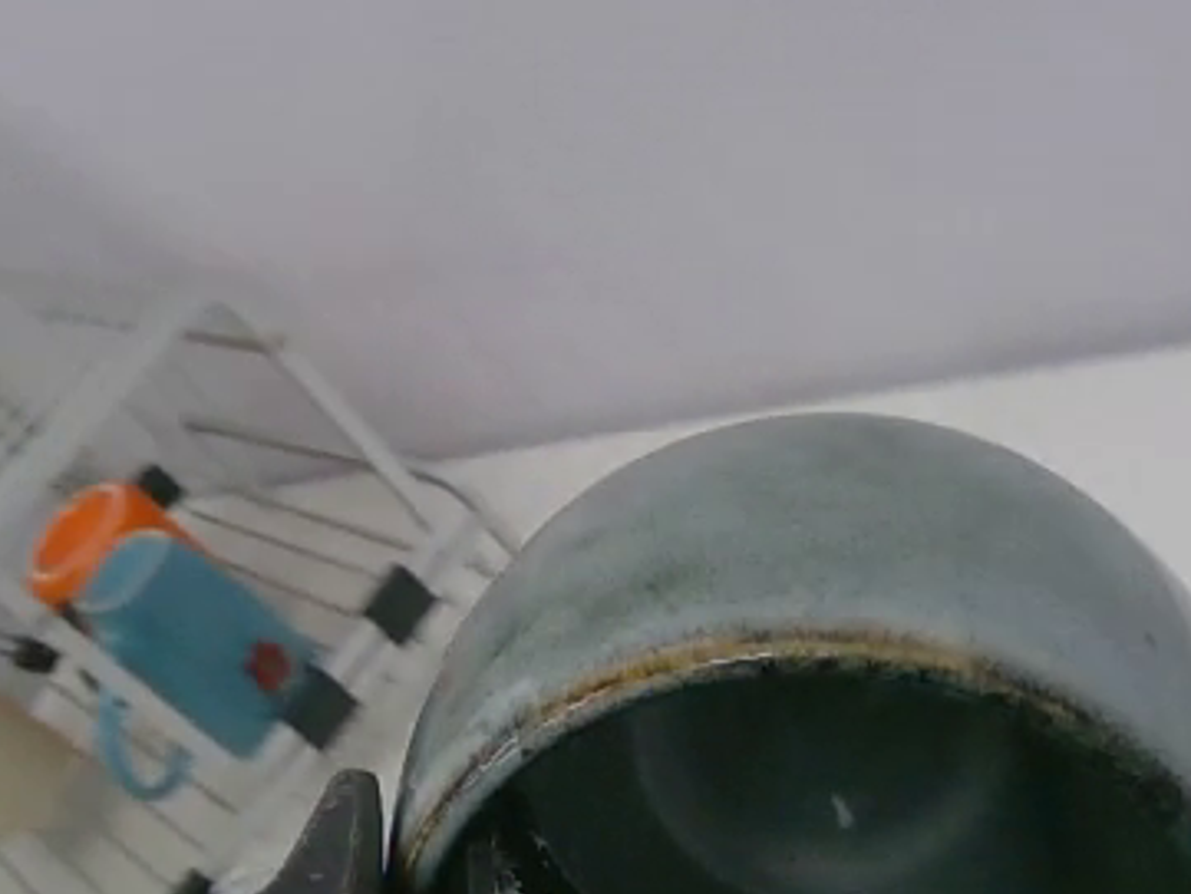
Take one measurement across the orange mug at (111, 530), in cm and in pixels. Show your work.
Real size ≈ 7.8 cm
Edge pixels: (31, 568), (159, 508)
Size in pixels = √((159 − 31)² + (568 − 508)²) = 141 px
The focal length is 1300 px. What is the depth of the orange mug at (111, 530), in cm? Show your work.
Distance from the camera = focal length × real size / size in pixels = 1300 × 7.8 / 141 = 71.9 cm
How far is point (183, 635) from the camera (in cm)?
60.1
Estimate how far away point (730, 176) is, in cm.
55.2
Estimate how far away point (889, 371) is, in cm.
60.7
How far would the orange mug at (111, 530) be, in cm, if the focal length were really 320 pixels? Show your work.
Distance from the camera = focal length × real size / size in pixels = 320 × 7.8 / 141 = 17.7 cm
